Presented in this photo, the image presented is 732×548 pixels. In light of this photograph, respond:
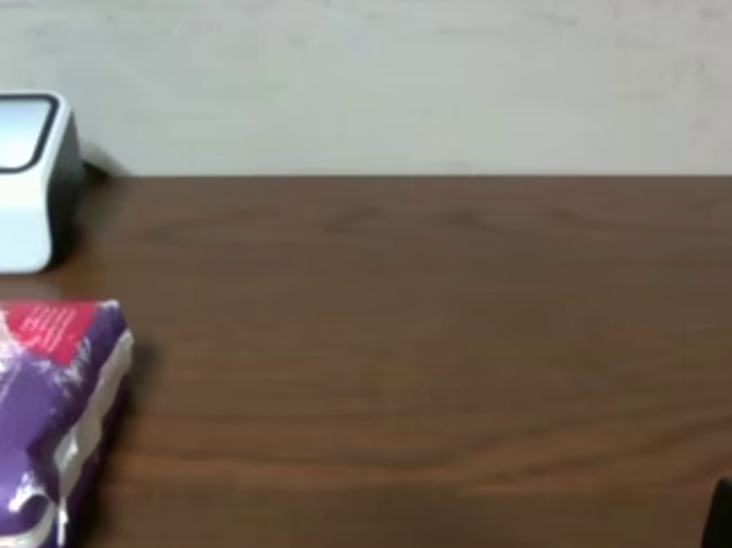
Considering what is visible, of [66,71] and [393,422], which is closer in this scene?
[393,422]

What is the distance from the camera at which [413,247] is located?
50.8 cm

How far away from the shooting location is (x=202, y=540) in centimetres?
29.2

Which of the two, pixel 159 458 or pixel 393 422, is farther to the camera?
pixel 393 422

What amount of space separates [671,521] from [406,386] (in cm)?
13.5

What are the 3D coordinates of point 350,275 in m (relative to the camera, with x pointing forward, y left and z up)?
(0.473, 0.011, -0.001)

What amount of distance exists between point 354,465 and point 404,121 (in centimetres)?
32.8

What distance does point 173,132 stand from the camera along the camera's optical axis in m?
0.577

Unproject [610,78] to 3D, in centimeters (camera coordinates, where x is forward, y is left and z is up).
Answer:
(57.6, -18.5, 14.9)

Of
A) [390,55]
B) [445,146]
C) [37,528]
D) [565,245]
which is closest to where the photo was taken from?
[37,528]

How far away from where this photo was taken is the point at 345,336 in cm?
41.6

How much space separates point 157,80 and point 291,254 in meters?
0.183

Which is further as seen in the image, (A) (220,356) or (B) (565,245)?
(B) (565,245)

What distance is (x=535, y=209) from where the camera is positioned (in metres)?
0.565

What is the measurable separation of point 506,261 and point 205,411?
0.233 m

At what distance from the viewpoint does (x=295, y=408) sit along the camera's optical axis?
0.363 meters

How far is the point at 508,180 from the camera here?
611 mm

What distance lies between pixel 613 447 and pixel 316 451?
0.453 ft

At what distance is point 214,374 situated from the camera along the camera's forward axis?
38.4cm

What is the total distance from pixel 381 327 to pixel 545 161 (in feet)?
0.844

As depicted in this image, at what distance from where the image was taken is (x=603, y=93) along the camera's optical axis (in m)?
0.582

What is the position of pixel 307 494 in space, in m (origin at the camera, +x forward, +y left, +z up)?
(0.315, 0.026, -0.096)

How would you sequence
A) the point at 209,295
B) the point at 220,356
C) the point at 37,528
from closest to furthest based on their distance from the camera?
the point at 37,528
the point at 220,356
the point at 209,295
